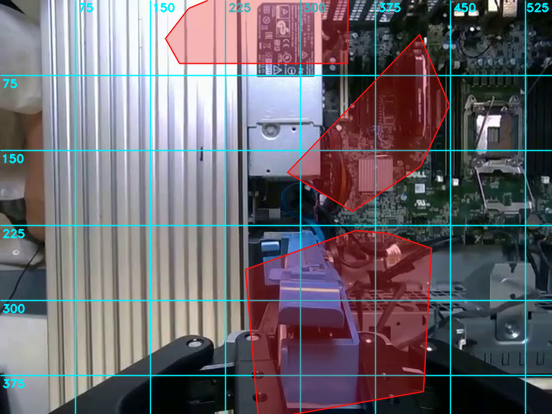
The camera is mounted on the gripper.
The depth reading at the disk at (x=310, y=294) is 112 millimeters.
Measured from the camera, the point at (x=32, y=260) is 739 millimeters away.
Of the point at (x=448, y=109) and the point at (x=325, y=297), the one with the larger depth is the point at (x=448, y=109).
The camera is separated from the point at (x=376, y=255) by 440 millimeters.
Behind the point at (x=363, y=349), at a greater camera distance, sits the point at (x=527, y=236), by 333 millimeters.
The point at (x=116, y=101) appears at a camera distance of 463 millimeters.
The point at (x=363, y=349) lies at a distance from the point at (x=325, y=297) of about 21 millimeters.
